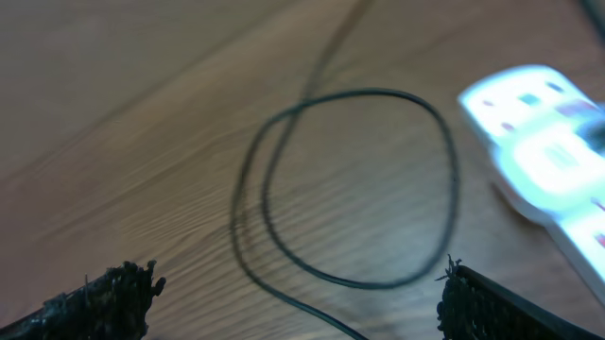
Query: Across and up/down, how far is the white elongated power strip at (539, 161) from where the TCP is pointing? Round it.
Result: 14 centimeters to the right and 0 centimeters up.
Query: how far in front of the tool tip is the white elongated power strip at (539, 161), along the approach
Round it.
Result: 9 centimeters more.
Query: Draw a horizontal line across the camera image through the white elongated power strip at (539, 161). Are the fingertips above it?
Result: No.
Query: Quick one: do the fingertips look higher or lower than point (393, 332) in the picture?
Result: In the picture, the fingertips appear higher than point (393, 332).
